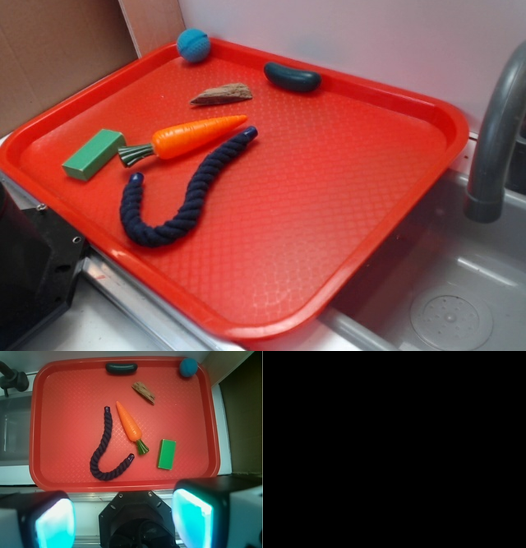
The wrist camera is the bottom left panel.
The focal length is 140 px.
Prompt: What's the camera depth reading for the point at (74, 500)?
Response: 300 mm

